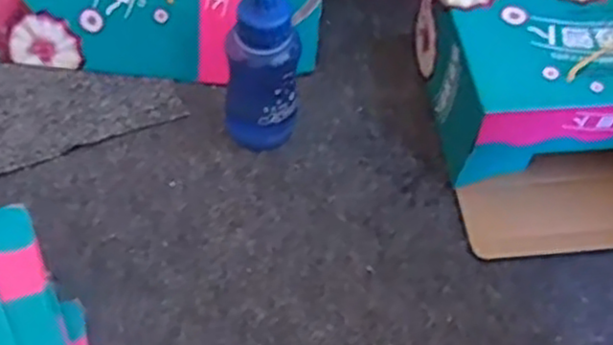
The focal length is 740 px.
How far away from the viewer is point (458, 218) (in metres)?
0.865

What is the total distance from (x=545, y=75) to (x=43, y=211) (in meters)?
0.575

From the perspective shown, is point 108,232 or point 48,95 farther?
point 48,95

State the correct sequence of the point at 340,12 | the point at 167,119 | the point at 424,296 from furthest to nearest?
the point at 340,12
the point at 167,119
the point at 424,296

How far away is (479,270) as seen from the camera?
82.2 centimetres

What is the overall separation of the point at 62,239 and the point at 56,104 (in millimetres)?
198

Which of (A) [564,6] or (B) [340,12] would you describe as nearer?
(A) [564,6]

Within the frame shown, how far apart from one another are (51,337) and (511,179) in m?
0.534

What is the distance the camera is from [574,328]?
794 mm

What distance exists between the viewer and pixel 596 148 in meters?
0.840

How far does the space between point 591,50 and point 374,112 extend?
0.865ft

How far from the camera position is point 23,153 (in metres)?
0.879

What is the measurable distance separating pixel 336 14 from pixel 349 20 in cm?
2.0

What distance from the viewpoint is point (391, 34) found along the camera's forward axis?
3.400ft

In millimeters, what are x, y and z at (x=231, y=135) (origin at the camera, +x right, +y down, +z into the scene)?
(-93, -46, 913)

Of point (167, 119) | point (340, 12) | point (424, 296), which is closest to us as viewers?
point (424, 296)

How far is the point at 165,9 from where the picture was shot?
2.997 feet

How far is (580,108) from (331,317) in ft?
1.119

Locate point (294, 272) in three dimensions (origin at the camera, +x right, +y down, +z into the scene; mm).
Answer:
(-13, 111, 816)

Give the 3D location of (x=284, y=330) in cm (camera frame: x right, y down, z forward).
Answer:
(-2.3, 16.7, 77.7)

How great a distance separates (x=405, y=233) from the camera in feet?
2.803

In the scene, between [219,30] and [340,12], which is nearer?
[219,30]

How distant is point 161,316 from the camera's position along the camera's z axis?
2.558 ft
